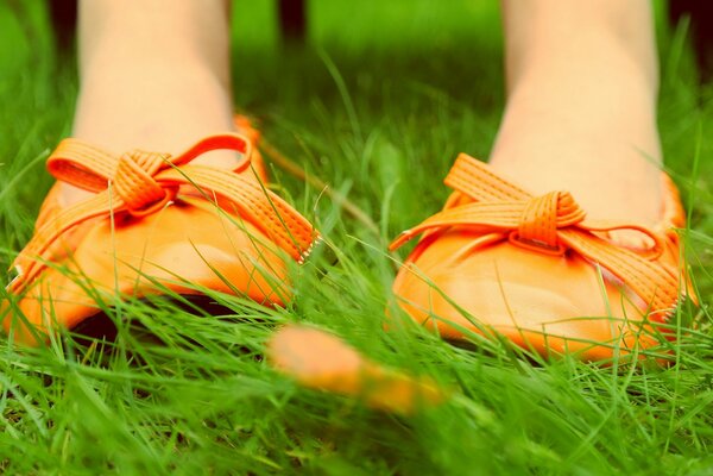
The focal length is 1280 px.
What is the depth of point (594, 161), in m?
0.42
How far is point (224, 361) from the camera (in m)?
0.33
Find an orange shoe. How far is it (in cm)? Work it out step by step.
Location: (541, 269)
Opposite edges: (391, 248), (683, 288)
Size in the image = √((683 − 391)² + (288 − 248)²) = 295 px
Real size ≈ 8.7 cm
Distance from the camera = focal length × real size / size in the image = 1280 × 8.7 / 295 = 37.7 cm
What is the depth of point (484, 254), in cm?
38.3
